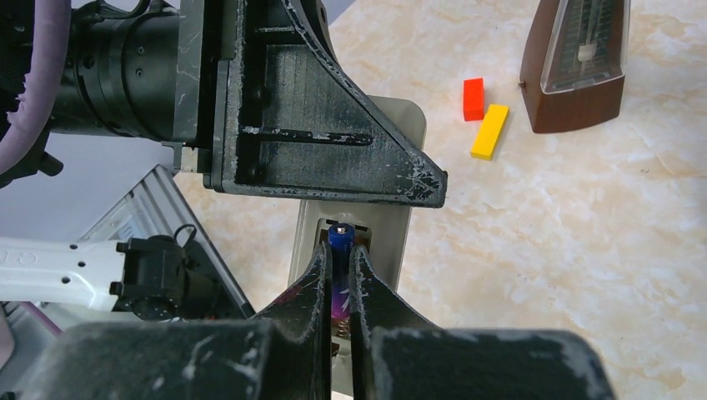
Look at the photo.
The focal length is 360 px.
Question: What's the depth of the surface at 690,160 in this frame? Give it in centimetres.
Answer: 37.2 cm

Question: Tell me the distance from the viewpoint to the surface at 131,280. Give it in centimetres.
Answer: 38.2 cm

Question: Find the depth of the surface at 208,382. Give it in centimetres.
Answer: 3.1 cm

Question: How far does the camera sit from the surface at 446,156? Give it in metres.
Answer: 0.476 m

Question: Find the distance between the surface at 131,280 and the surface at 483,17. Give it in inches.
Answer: 23.4 in

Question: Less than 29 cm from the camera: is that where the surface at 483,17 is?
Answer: No

